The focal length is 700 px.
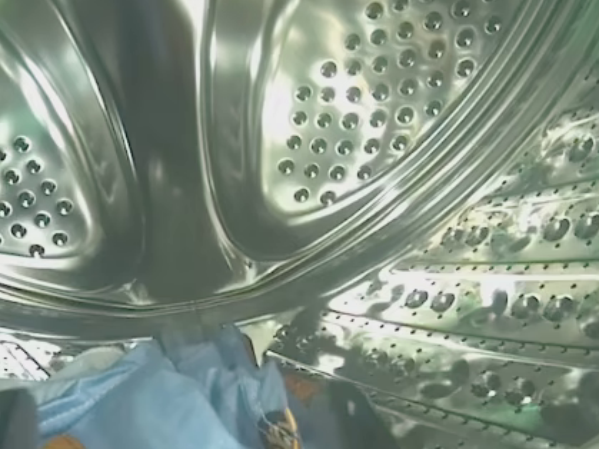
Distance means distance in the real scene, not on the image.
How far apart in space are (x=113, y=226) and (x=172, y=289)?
5.3cm

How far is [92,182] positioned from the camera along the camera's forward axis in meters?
0.39

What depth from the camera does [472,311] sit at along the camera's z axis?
363 millimetres

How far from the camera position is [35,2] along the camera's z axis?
13.10 inches

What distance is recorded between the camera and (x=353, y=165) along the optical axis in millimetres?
418

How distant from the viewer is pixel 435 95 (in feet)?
1.34

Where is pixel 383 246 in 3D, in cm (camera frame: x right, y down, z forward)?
(4.7, 1.4, 42.6)

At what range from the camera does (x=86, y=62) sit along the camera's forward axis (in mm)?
350

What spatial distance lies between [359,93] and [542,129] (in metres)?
0.10

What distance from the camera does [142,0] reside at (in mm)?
335

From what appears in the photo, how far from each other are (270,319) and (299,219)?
0.06 meters

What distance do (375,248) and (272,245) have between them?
0.196 ft

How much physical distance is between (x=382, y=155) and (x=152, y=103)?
13.7cm

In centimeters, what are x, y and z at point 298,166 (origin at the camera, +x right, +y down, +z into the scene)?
(-0.2, -3.2, 41.2)

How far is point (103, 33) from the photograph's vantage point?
342 millimetres

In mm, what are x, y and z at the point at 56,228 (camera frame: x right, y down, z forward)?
(-138, 2, 391)

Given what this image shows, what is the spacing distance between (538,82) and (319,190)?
0.13m

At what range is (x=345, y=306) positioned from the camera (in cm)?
41.4
